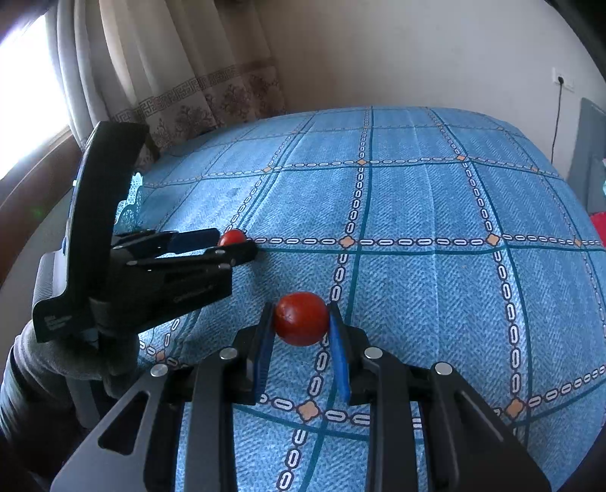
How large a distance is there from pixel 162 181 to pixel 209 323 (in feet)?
1.146

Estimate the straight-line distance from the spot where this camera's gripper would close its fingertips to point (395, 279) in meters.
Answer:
0.071

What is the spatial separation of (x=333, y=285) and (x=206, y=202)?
209 mm

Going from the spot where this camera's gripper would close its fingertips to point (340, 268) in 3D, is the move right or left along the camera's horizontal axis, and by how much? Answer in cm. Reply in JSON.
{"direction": "right", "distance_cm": 2.8}

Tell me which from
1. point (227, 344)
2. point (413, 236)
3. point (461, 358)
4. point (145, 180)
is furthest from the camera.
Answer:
point (145, 180)

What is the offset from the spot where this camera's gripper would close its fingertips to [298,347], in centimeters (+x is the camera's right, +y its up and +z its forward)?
(-0.3, -2.5, 1.0)

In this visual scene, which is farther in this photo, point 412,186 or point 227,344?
point 412,186

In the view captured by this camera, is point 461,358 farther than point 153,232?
No

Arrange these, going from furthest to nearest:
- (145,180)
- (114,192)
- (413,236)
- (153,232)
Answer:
(145,180), (153,232), (413,236), (114,192)

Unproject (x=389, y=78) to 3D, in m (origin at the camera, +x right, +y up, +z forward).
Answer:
(0.395, 0.772, 0.780)

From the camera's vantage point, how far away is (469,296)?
125 millimetres

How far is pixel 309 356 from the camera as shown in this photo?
133 mm

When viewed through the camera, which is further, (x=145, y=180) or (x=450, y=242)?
(x=145, y=180)

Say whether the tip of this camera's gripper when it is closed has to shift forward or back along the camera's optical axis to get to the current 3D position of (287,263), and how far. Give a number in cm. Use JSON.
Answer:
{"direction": "forward", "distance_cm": 5.8}

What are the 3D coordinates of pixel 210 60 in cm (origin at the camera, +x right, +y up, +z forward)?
(-30.5, 63.7, 54.2)

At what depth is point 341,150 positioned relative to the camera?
0.292 m

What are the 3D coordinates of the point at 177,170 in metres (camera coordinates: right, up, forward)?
(-0.247, 0.158, 0.398)

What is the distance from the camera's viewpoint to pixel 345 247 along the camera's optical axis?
7.22 inches

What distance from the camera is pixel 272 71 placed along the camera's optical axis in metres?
0.871

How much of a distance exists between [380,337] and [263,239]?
0.133 metres

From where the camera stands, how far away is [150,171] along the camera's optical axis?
0.438 meters

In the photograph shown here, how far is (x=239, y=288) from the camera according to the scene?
0.182 m

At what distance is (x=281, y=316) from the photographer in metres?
0.110

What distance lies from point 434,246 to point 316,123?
34.8 centimetres

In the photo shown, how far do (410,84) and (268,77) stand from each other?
26.12 inches

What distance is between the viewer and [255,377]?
2.80 inches

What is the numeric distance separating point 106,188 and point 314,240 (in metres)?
0.158
